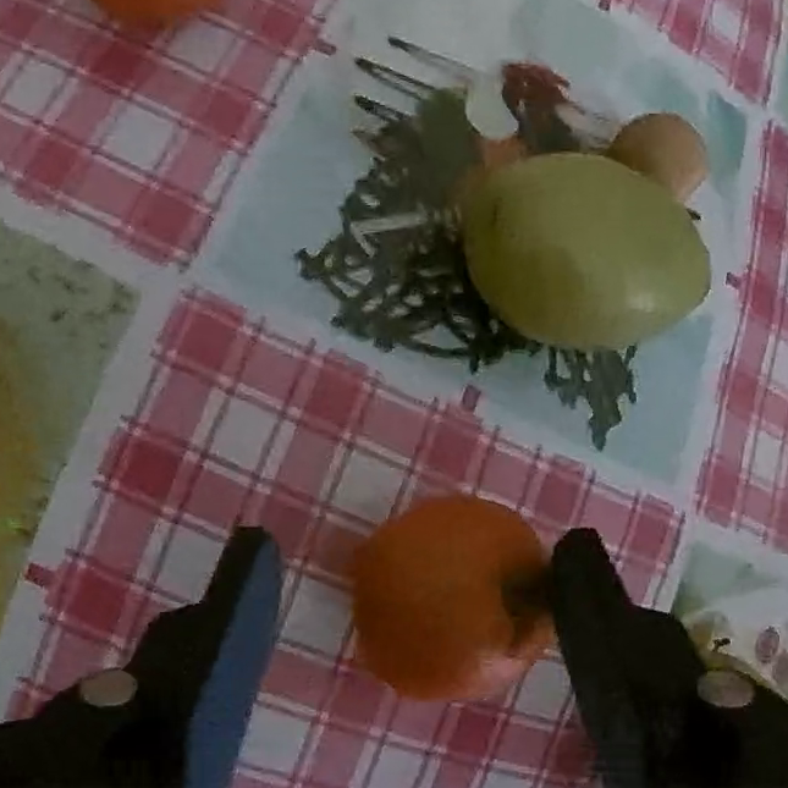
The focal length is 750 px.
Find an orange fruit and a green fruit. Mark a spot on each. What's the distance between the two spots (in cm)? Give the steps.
Orange fruit: pixel (452, 621), depth ≈ 11.9 cm
Green fruit: pixel (580, 252), depth ≈ 12.9 cm
Difference across the image ≈ 6.6 cm
Depth difference = 12.9 − 11.9 = 1.0 cm
Distance = √(difference across the image² + depth difference²) = √(6.6² + 1.0²) = 6.7 cm
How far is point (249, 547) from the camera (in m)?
0.105
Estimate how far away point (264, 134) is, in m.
0.148
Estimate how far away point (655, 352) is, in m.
0.170
